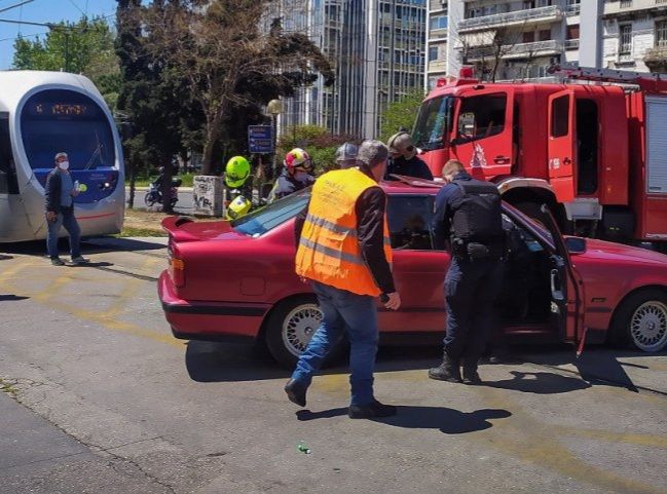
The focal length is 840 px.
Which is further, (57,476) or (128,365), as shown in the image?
(128,365)

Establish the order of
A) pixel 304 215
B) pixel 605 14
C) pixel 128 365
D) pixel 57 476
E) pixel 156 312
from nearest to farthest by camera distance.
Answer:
pixel 57 476 < pixel 304 215 < pixel 128 365 < pixel 156 312 < pixel 605 14

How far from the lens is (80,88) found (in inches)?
596

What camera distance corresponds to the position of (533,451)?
198 inches

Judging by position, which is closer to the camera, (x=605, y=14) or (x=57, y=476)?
(x=57, y=476)

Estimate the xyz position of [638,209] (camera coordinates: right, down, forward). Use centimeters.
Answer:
(454, -57, 1243)

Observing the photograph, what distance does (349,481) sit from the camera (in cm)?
452

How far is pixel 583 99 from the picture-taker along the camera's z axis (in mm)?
12188

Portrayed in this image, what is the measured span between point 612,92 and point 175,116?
56.9ft

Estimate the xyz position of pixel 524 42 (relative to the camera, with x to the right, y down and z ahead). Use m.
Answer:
(15.22, -16.29, 66.50)

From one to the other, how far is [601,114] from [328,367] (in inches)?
286

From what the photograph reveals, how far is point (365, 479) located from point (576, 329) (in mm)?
2725

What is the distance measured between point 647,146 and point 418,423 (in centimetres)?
829

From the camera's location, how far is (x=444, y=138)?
12914mm

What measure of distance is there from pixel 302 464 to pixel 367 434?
62 centimetres

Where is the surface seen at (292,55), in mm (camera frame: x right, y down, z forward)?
(-1221, -5676, 24797)

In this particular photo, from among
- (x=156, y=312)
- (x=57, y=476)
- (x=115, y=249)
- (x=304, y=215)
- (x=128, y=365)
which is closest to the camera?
(x=57, y=476)

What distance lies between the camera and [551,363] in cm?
711

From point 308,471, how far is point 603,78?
375 inches

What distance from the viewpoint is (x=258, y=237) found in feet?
22.0

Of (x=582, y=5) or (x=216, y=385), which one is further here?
(x=582, y=5)

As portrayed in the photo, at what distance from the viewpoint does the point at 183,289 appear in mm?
6449

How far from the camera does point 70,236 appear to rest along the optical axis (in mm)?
12992
